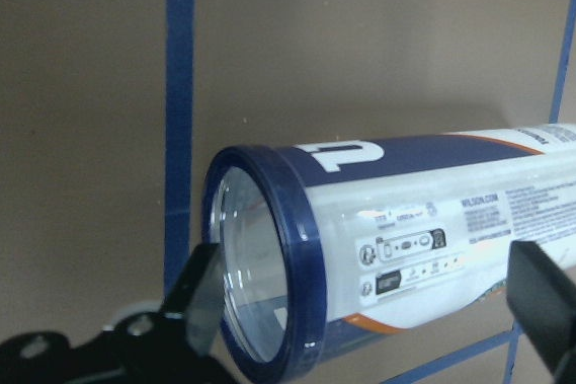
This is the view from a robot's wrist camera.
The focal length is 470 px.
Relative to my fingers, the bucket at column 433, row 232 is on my right.
